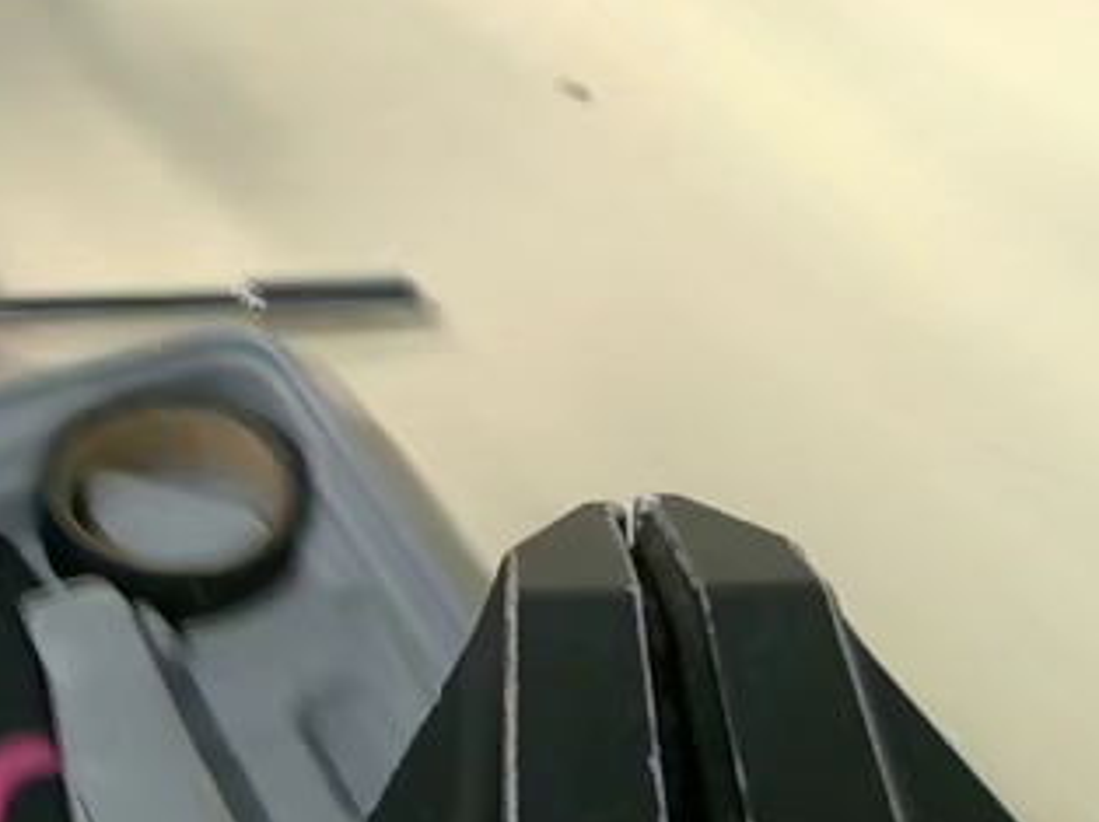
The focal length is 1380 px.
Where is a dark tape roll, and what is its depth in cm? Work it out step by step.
Position in the image: (152, 438)
Edges: (40, 512), (306, 512)
Apparent span = 306 - 40 = 266 px
True span ≈ 4.1 cm
Distance = focal length × true span / apparent span = 1380 × 4.1 / 266 = 21.3 cm
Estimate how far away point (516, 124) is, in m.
0.340
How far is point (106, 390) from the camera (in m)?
0.234
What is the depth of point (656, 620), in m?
0.077
